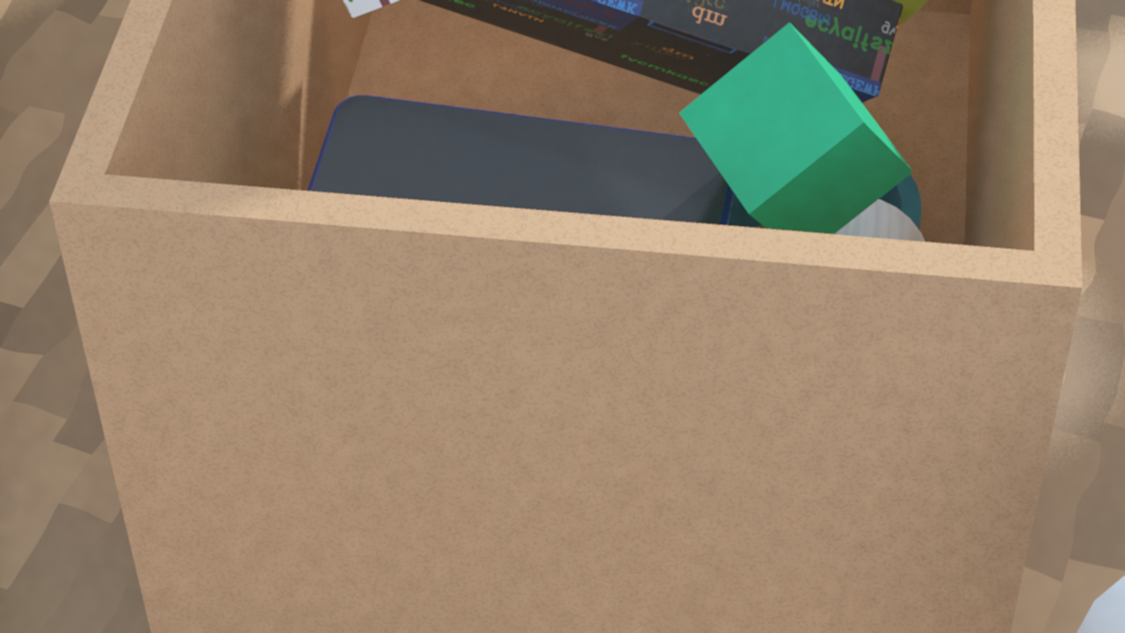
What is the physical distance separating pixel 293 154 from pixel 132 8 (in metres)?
0.20

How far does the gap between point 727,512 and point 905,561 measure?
0.06 m

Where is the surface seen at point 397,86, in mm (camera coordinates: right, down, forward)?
(-74, -103, 1062)

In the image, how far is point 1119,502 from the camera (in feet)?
2.94

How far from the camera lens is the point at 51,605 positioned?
871mm

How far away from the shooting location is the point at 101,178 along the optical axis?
27.80 inches

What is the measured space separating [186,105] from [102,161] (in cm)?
8.5

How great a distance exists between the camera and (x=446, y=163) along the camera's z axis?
81.9 centimetres

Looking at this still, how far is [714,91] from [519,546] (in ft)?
0.54

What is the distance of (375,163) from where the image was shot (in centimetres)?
82.0

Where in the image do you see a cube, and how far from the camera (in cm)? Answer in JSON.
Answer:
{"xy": [794, 139], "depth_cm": 75.5}

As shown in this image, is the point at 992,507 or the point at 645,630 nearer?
the point at 992,507

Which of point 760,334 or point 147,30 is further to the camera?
point 147,30

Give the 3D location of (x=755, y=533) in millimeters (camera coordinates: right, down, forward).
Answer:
(62, 70, 768)

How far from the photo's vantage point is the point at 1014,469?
729 millimetres

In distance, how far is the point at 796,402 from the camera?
2.362 feet

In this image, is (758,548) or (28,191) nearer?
(758,548)

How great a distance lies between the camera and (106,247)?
711 millimetres
